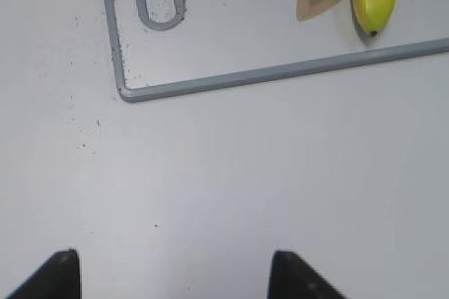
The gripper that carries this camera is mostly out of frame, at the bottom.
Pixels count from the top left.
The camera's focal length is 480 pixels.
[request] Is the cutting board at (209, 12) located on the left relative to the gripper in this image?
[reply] nope
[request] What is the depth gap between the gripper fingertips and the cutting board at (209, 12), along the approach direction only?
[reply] 33.1 cm
